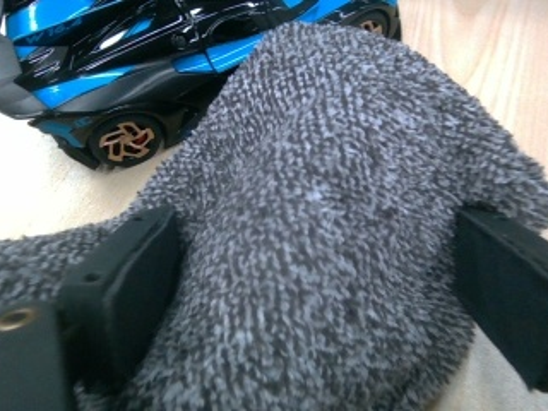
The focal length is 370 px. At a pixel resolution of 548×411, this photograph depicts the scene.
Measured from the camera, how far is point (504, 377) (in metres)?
0.096

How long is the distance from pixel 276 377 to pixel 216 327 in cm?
1.4

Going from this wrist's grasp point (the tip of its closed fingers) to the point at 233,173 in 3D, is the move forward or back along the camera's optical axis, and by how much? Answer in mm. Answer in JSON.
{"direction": "back", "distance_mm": 23}

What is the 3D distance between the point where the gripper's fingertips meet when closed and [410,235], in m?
0.038

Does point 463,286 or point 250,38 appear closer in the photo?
point 463,286

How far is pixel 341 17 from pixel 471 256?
9.1 centimetres

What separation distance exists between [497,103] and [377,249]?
103 millimetres

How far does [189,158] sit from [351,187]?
0.134 ft

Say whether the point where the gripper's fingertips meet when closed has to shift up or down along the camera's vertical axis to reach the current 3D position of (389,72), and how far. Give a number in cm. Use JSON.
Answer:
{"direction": "up", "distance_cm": 3.9}

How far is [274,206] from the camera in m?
0.077

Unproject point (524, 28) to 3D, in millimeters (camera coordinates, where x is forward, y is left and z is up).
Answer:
(161, -111, 78)

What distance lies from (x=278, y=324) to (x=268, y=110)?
0.160 ft

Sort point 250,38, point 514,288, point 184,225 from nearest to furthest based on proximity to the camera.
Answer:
1. point 514,288
2. point 184,225
3. point 250,38

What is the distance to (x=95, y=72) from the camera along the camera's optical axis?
0.365 ft

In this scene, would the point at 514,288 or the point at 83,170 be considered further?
the point at 83,170

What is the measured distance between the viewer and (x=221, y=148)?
9.1cm

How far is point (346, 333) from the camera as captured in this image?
0.231 ft

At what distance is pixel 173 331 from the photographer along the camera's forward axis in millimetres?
74

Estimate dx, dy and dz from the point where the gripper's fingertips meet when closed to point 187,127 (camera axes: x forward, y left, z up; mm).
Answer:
(13, 40, 34)

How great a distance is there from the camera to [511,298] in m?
0.068

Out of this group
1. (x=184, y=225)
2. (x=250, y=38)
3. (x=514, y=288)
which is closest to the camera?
(x=514, y=288)

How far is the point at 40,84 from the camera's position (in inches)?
4.22

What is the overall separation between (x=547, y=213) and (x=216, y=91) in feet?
0.322

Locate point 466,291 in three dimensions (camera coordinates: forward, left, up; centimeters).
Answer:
(8.1, -4.3, -1.9)

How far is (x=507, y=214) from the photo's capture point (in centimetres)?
8.3

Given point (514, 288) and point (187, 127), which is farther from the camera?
point (187, 127)

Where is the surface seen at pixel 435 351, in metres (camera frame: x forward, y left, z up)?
(0.081, -0.036, -0.033)
